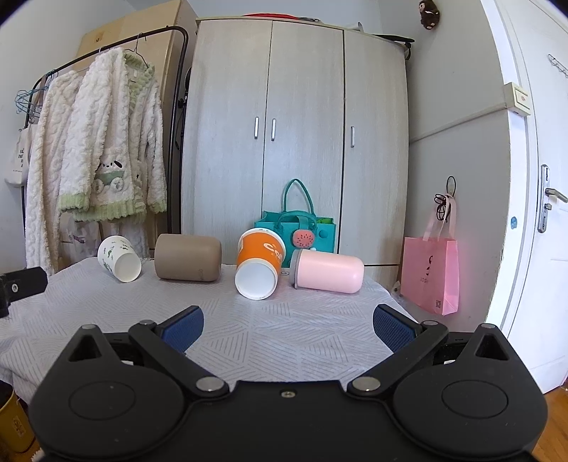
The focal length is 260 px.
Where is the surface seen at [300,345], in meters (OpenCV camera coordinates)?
(0.013, 0.101, 0.260)

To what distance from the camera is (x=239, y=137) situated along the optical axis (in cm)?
103.4

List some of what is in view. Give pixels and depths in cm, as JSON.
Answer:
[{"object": "pale pink tumbler", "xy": [328, 270], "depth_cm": 40.4}, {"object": "orange paper cup", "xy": [259, 263], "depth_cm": 35.7}]

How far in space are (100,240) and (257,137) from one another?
0.957 m

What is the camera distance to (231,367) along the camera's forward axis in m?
0.216

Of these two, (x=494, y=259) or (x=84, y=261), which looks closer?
(x=84, y=261)

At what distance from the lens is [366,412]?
4.7 centimetres

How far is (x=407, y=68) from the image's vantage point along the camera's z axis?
106.4 centimetres

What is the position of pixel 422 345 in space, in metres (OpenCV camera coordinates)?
(0.044, 0.031, 0.073)

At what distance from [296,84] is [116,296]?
1083 millimetres

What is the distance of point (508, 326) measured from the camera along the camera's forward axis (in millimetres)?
623

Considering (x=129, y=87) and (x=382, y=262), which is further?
(x=382, y=262)

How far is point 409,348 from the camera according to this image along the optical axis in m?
0.072

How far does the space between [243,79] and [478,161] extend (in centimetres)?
98.2

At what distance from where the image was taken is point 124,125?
2.293ft

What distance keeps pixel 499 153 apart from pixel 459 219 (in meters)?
0.293

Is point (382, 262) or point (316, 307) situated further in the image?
point (382, 262)

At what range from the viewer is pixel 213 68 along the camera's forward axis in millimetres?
940
